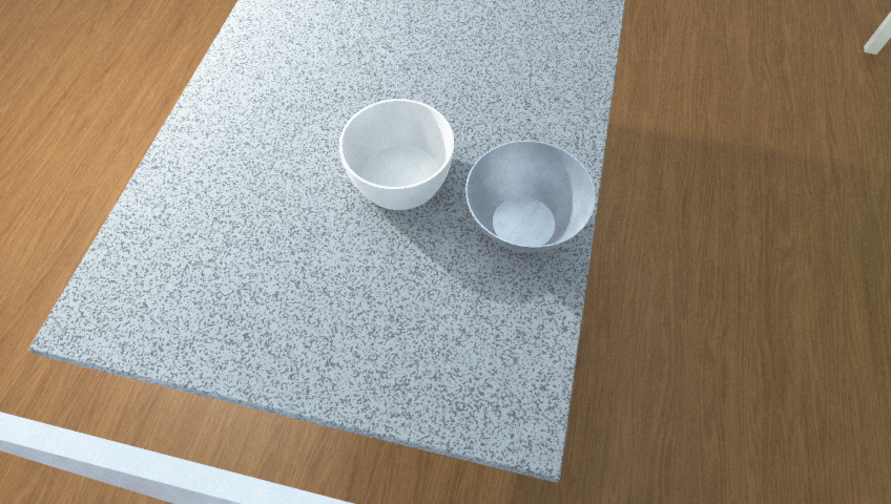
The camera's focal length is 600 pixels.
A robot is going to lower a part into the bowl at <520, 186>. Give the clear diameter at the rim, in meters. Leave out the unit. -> 0.180
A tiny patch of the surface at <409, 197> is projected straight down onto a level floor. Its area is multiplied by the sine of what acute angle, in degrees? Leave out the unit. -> 10
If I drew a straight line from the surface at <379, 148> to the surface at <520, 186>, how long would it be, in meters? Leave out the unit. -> 0.242
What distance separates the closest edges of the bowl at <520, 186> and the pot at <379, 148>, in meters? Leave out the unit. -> 0.036
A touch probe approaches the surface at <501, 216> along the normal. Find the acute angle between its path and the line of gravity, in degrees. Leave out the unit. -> 0
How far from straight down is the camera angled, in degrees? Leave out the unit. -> 29
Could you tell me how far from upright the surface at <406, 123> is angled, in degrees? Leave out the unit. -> 14
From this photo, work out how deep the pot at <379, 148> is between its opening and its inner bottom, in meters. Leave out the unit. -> 0.084
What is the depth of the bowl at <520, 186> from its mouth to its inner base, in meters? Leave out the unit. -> 0.084
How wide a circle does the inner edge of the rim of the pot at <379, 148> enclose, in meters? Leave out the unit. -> 0.164
